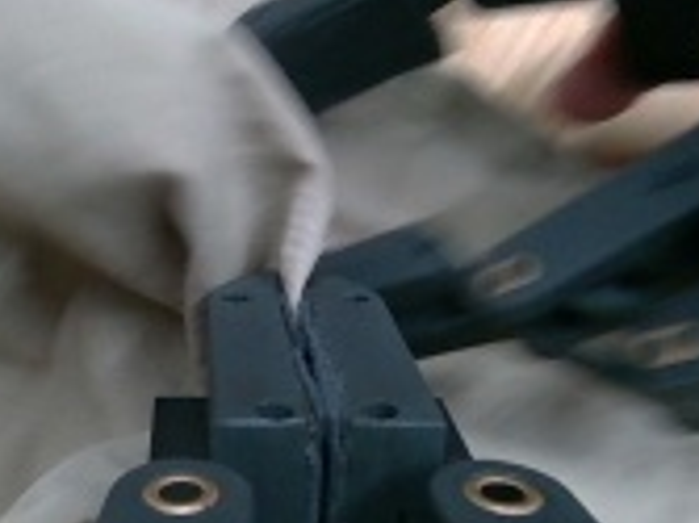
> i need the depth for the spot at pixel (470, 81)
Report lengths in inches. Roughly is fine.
8 inches
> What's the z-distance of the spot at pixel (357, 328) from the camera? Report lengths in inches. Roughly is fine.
4 inches
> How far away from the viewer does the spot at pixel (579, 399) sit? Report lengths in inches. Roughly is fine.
6 inches
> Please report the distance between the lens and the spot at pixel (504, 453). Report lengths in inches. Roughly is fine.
6 inches
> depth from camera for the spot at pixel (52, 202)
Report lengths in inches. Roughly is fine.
6 inches
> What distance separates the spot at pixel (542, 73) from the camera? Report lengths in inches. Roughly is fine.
8 inches
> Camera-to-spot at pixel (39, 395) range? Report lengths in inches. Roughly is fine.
6 inches
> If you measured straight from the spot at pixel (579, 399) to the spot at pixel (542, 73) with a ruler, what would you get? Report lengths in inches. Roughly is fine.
3 inches
